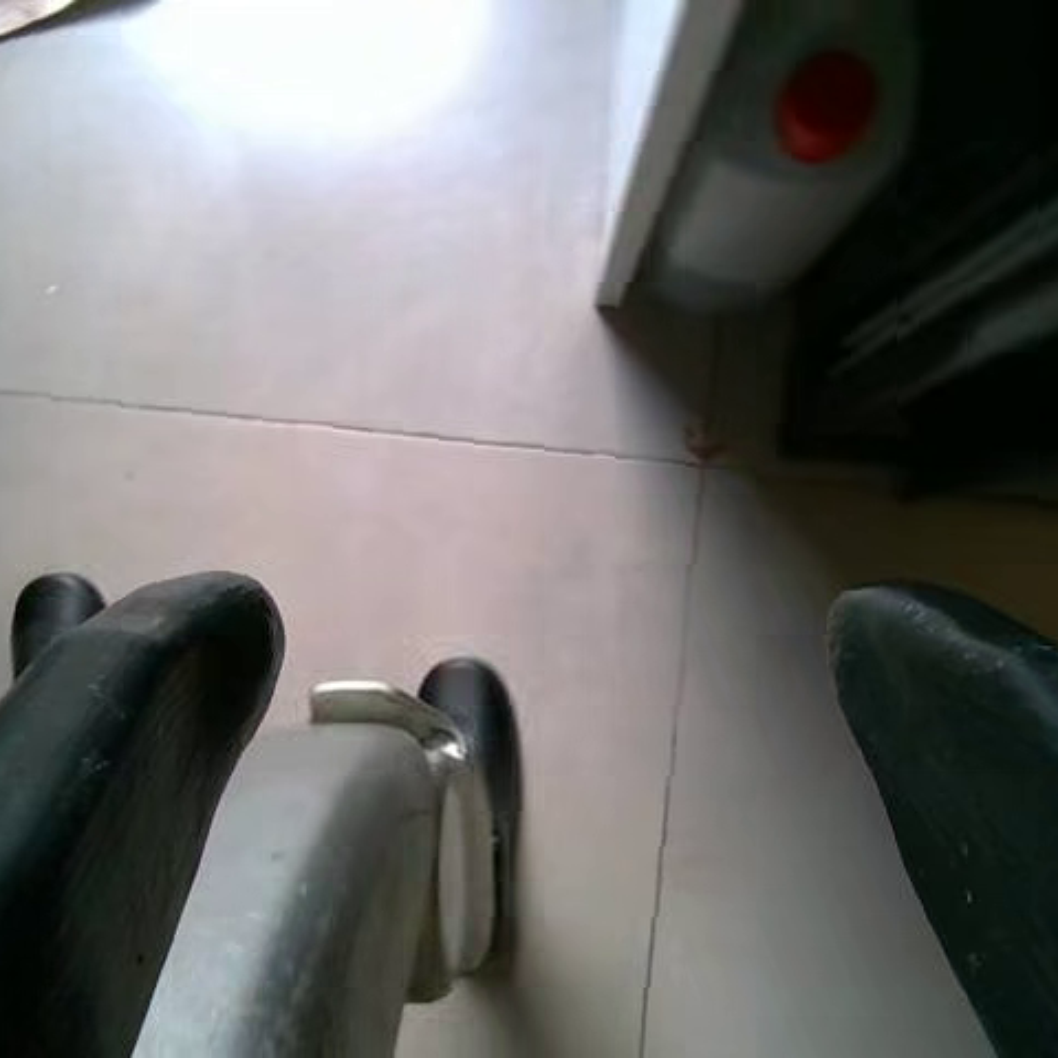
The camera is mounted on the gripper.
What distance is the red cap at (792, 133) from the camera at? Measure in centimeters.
The camera is 38.0 cm from the red cap at (792, 133).
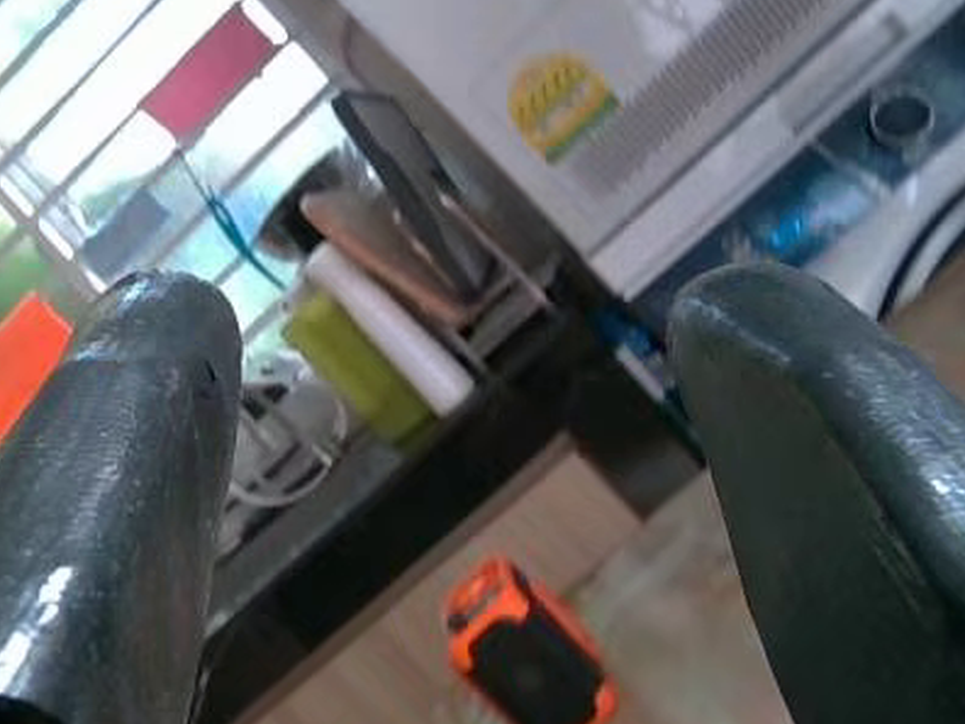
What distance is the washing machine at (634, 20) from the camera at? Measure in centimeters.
The camera is 85.1 cm from the washing machine at (634, 20).
